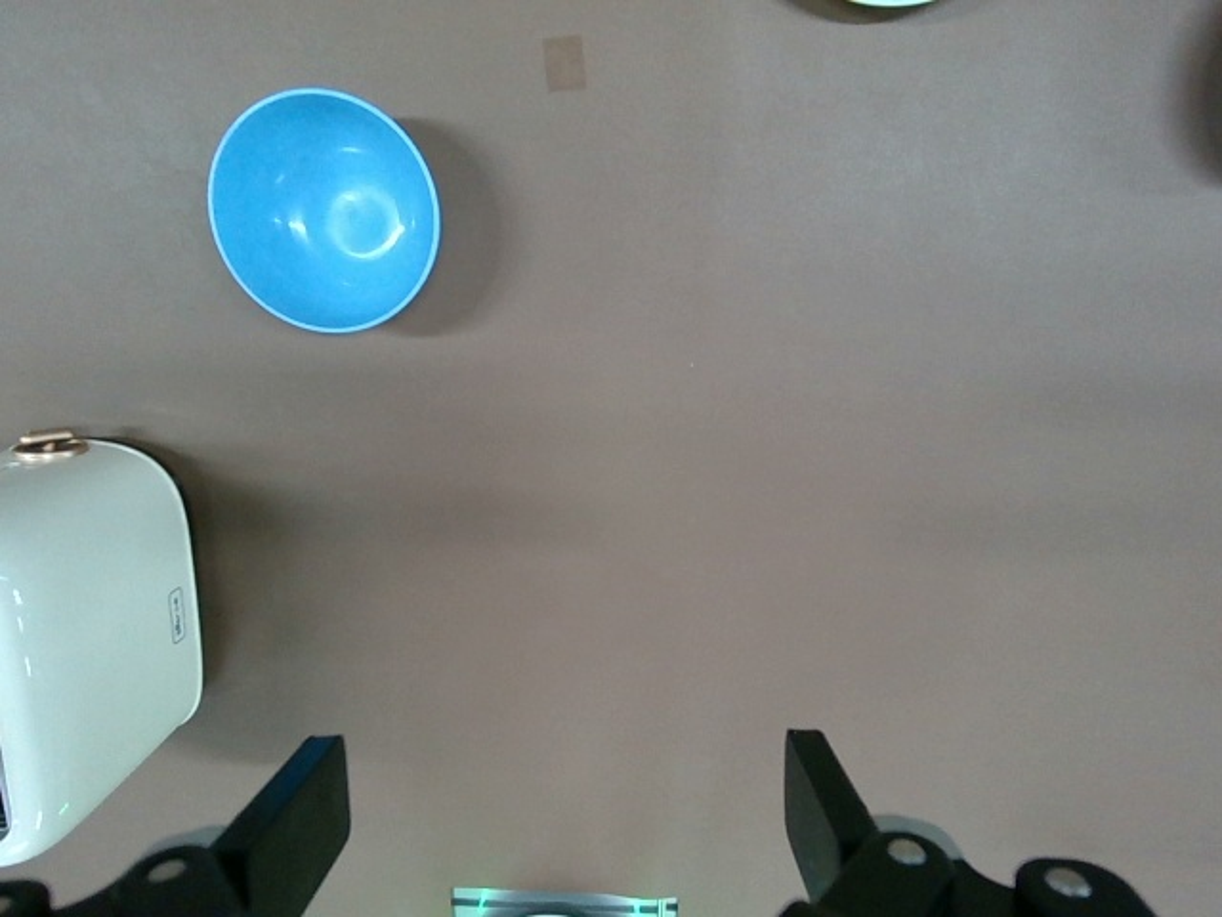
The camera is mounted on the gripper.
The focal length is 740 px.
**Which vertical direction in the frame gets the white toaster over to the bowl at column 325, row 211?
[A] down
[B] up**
[B]

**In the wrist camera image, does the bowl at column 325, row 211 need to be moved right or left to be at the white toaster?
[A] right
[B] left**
[B]

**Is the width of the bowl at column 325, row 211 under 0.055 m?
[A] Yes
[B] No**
[B]

